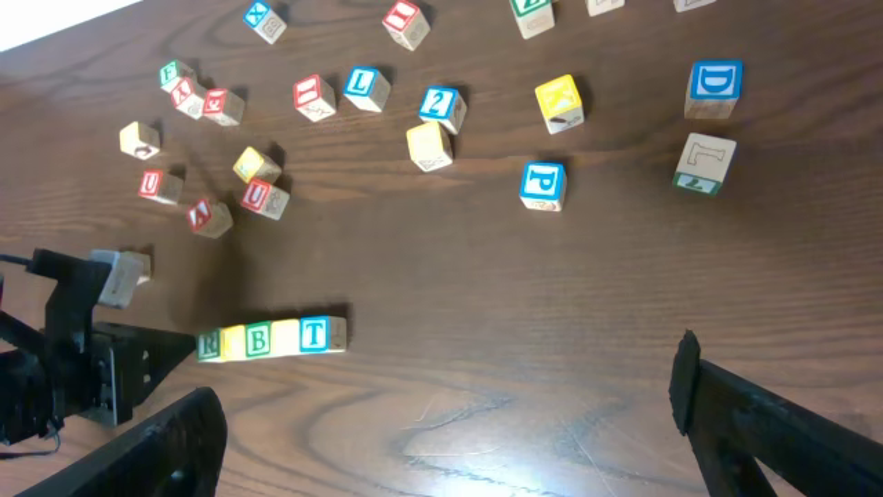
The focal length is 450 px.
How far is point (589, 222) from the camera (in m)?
0.354
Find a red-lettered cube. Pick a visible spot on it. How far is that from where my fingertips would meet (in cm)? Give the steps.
Where the fingertips would meet: at (436, 411), depth ≈ 9.5 cm
Red-lettered cube: at (313, 91), depth ≈ 44.4 cm
Forward = object depth − fingertip depth = 44.4 − 9.5 = 34.9 cm
Right of the fingertips ≈ -12.3 cm
Down from the fingertips ≈ -18.9 cm
Distance = √(forward² + right² + down²) = √(34.9² + (-12.3)² + (-18.9)²) = 41.6 cm
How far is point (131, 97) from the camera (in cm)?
60.4
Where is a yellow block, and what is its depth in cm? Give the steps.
Location: (556, 94)
Opposite edges: (540, 103), (576, 89)
Size in pixels = √((576 − 540)² + (103 − 89)²) = 39 px
Actual size ≈ 2.9 cm
Depth = focal length × actual size / size in pixels = 450 × 2.9 / 39 = 33.5 cm
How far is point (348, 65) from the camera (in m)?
0.478
